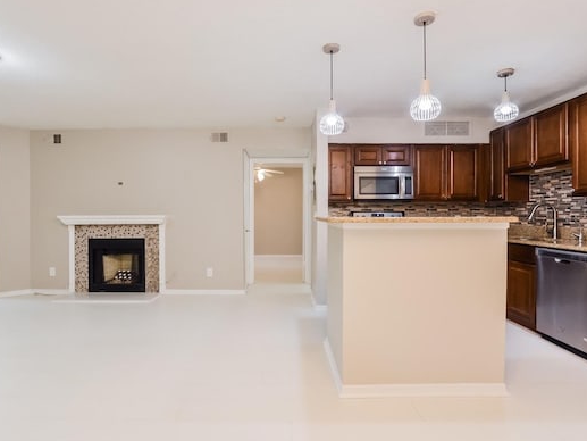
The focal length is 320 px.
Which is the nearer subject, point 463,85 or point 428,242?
point 428,242

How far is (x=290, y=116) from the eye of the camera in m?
4.11

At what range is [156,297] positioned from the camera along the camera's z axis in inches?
175

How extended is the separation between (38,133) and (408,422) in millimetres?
5816

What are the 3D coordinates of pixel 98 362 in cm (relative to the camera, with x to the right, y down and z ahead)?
(-153, 111, 247)

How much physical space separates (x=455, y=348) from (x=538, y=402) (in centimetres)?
57

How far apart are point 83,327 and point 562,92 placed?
5.54 m

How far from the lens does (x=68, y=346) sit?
2767 millimetres

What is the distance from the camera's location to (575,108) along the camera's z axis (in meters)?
3.05

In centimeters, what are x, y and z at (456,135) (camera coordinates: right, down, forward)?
(215, -112, 423)

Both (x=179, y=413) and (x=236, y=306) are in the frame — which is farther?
(x=236, y=306)

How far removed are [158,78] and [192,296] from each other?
296cm

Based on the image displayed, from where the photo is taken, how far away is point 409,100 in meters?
3.59

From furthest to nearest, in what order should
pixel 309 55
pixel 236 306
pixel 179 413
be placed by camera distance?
pixel 236 306 > pixel 309 55 > pixel 179 413

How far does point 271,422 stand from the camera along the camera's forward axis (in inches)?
71.1

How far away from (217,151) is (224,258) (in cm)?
160

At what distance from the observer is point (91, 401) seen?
1.97 meters

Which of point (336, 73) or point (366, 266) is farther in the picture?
point (336, 73)

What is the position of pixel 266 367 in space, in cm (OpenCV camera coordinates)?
(-21, 111, 243)

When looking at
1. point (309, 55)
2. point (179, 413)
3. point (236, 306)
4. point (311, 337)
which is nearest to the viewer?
point (179, 413)

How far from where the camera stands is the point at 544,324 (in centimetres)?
302

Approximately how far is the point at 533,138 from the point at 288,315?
3.36 meters

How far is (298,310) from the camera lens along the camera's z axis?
3910 mm
